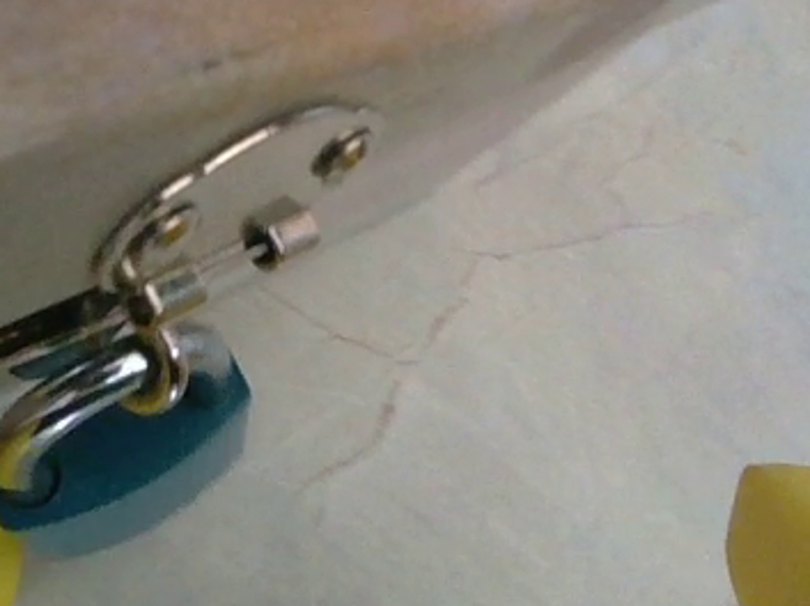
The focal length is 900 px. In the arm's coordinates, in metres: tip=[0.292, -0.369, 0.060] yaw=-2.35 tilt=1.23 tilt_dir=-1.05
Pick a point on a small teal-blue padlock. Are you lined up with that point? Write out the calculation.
Small teal-blue padlock: pixel (115, 446)
Where the gripper would land, going straight down: (194, 598)
Gap right in the image ≈ -0.026 m
Gap up in the image ≈ 0.004 m
Image right, in the arm's axes = (cos(yaw), sin(yaw)) = (cos(-2.35), sin(-2.35)) = (-0.703, -0.711)
Image up, in the arm's axes = (-sin(yaw), cos(yaw)) = (0.711, -0.703)
Move = gap right × image right + gap up × image up = -0.026 × (-0.703, -0.711) + 0.004 × (0.711, -0.703) = (0.021, 0.016) m
New position = tip + move = (0.292, -0.369) + (0.021, 0.016) = (0.313, -0.353) m
Length of the move = √(0.021² + 0.016²) = 0.026 m
Lined up (within 0.02 m)? 0.026 ≥ 0.02, so no
